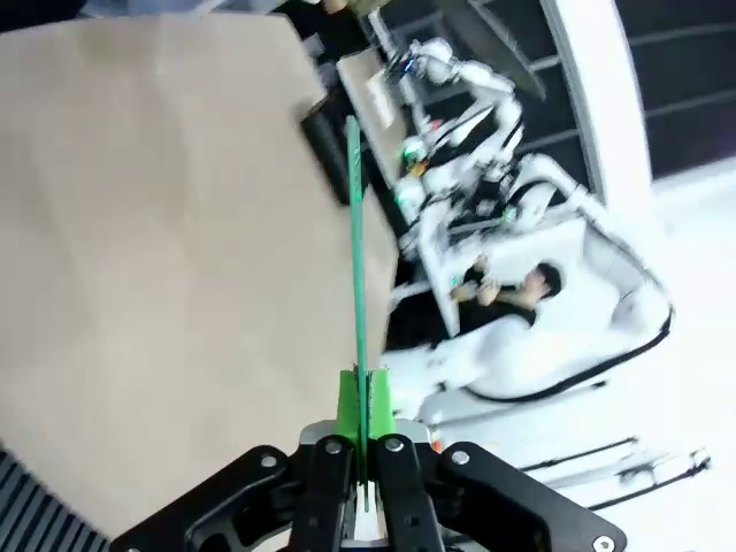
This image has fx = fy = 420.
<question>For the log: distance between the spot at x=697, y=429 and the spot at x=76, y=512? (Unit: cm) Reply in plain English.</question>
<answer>In the real scene, the spot at x=697, y=429 and the spot at x=76, y=512 are separated by 318.0 cm, point to point.</answer>
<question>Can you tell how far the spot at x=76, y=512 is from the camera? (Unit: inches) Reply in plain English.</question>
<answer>In camera coordinates, the spot at x=76, y=512 has a depth of 6.4 in.</answer>
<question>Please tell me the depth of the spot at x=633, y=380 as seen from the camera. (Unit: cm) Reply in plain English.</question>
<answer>The spot at x=633, y=380 lies at roughly 267.6 cm from the camera.</answer>
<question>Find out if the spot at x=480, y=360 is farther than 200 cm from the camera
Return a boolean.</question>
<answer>false</answer>
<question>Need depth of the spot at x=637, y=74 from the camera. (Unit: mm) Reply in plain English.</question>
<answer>Relative to the camera, the spot at x=637, y=74 sits at a depth of 3554 mm.</answer>
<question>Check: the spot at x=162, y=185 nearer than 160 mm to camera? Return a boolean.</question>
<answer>false</answer>
